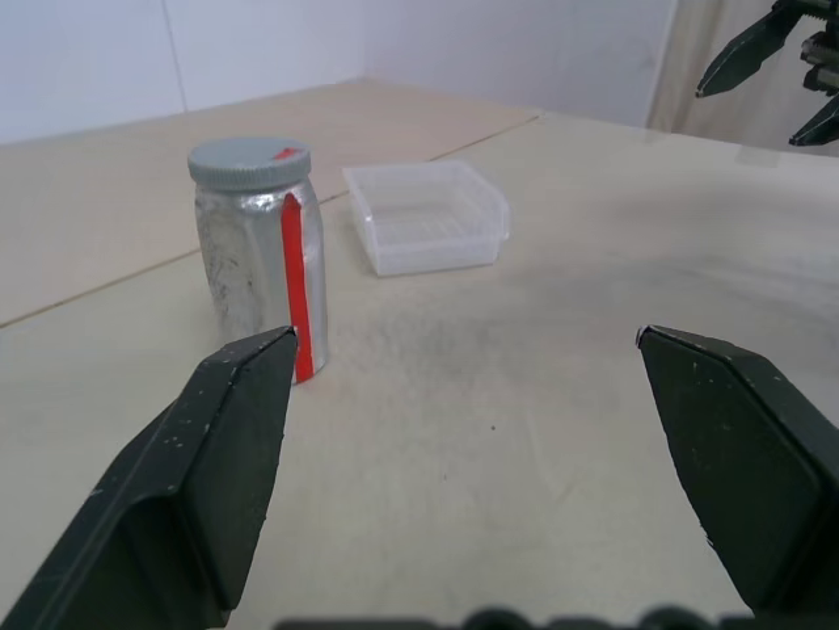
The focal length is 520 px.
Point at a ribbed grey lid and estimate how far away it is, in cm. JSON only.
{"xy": [231, 164], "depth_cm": 20.8}
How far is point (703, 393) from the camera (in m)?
0.081
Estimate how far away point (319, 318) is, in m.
0.258
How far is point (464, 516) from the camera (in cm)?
20.2
